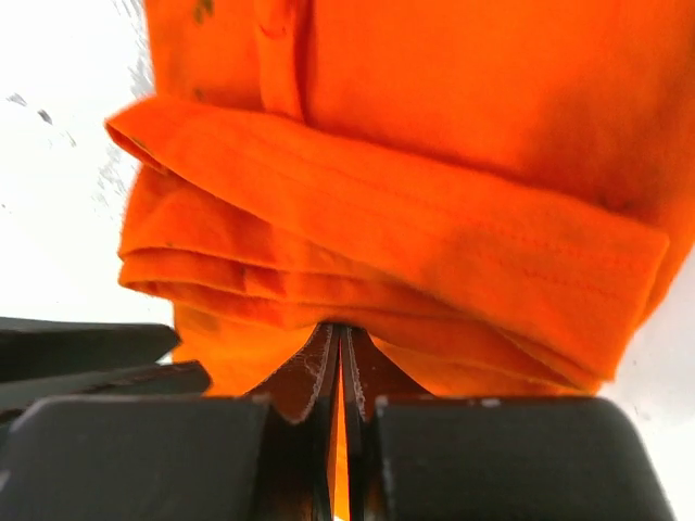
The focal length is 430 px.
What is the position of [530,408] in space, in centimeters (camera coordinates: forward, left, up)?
(3.4, -1.5, -1.2)

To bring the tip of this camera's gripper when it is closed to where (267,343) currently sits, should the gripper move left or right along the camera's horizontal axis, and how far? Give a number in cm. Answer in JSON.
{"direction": "left", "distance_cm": 2.7}

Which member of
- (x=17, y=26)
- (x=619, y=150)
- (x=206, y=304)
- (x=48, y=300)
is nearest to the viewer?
(x=619, y=150)

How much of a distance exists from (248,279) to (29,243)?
0.676ft

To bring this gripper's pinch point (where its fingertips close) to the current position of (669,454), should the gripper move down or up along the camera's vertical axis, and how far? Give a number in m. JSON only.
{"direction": "down", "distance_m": 0.038}

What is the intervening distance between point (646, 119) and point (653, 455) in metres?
0.106

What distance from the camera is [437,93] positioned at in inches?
4.10

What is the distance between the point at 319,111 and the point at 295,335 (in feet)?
0.238

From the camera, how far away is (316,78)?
11.8 cm

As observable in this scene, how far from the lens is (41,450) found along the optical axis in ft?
0.104

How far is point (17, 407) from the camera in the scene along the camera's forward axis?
0.362 ft

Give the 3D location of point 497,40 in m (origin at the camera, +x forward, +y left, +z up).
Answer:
(0.093, -0.034, 0.049)

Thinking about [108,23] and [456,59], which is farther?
[108,23]

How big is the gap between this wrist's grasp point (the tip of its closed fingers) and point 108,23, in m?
0.143

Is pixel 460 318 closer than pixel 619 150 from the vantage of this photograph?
No

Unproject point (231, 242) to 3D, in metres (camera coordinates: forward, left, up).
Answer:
(0.122, 0.033, 0.005)

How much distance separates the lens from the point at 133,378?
135mm

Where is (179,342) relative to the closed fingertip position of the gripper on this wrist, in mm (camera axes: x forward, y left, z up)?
(29, 68, -13)

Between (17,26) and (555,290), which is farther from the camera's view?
(17,26)

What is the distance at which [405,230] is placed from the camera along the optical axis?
0.104 m

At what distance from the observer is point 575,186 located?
0.316 ft

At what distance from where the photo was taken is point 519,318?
0.093m

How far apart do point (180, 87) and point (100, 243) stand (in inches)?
4.46

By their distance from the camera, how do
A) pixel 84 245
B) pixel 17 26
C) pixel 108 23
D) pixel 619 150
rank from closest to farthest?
1. pixel 619 150
2. pixel 108 23
3. pixel 17 26
4. pixel 84 245

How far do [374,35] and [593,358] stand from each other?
0.299 feet

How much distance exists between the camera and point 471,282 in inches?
3.86

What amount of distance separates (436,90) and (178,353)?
0.152 meters
